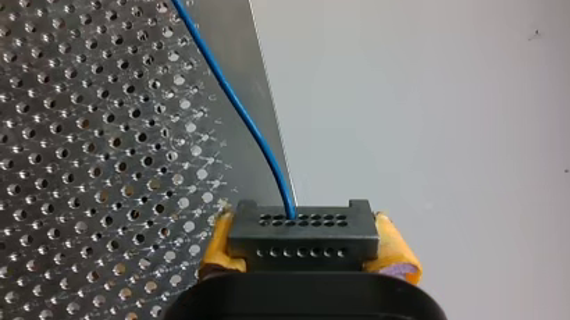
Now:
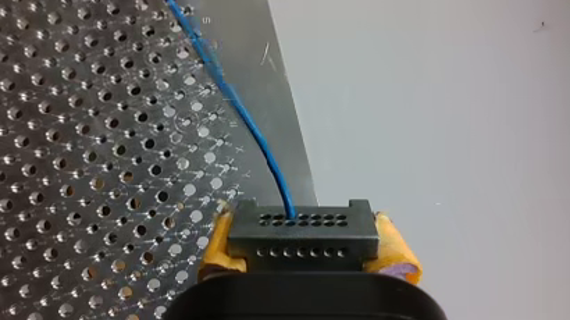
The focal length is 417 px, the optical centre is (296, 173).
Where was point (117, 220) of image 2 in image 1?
[119, 229]
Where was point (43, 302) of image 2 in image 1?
[53, 301]
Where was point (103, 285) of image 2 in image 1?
[106, 287]
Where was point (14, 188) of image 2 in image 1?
[28, 200]
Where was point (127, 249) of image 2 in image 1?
[127, 255]
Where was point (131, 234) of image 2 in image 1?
[131, 242]
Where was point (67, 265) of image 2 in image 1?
[74, 268]
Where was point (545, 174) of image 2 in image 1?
[512, 190]
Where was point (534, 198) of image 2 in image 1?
[501, 212]
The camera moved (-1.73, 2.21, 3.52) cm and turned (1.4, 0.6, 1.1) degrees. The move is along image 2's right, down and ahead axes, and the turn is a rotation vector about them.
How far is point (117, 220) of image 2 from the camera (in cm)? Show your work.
Match in image 1: (119, 229)
Lens distortion: small
Corrected for the turn = (119, 229) rotated by (-1.4, -0.6, -1.1) degrees = (114, 243)
Disparity in y = 243 - 220 = 23 px
Pixels from centre = 243 - 173 = 70 px
Depth = (focal length * move down - pixels from centre * move ahead) / disparity = (417 * 2.21 - 70 * 3.52) / 23 = (921.57 - 246.4) / 23 = 675.17 / 23 = 29.4 cm
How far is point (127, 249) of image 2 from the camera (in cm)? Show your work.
Match in image 1: (127, 255)
Lens distortion: small
Corrected for the turn = (127, 255) rotated by (-1.4, -0.6, -1.1) degrees = (123, 269)
Disparity in y = 269 - 249 = 20 px
Pixels from centre = 269 - 173 = 96 px
Depth = (focal length * move down - pixels from centre * move ahead) / disparity = (417 * 2.21 - 96 * 3.52) / 20 = (921.57 - 337.92) / 20 = 583.65 / 20 = 29.2 cm
